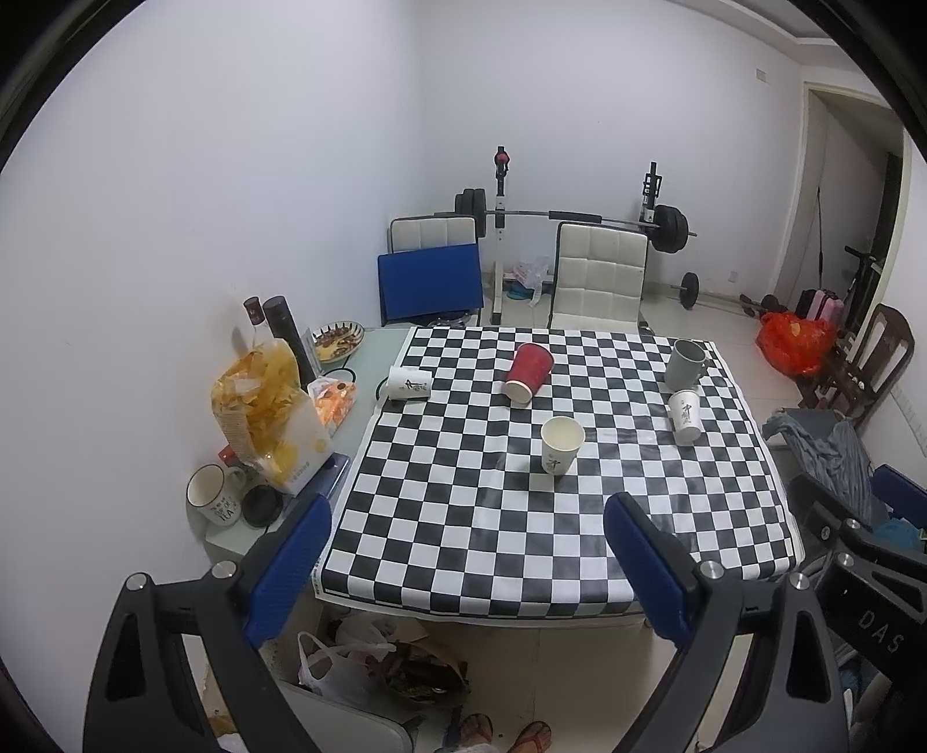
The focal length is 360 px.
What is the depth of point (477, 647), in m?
0.93
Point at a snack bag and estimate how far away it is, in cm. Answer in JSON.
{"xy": [272, 424], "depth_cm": 50.5}
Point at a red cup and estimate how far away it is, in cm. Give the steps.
Location: (529, 372)
Opposite edges: (517, 403), (539, 345)
Size in the image = sqrt((539 - 517)^2 + (403 - 345)^2) = 62 px
Physical size: about 13.3 cm
Distance = focal length * physical size / size in the image = 360 * 13.3 / 62 = 77.2 cm
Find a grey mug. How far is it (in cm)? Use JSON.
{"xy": [687, 364], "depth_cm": 68.6}
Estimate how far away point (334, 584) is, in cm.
47.4
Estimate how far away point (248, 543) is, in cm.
51.2
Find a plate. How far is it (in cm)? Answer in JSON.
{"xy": [336, 341], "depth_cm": 92.0}
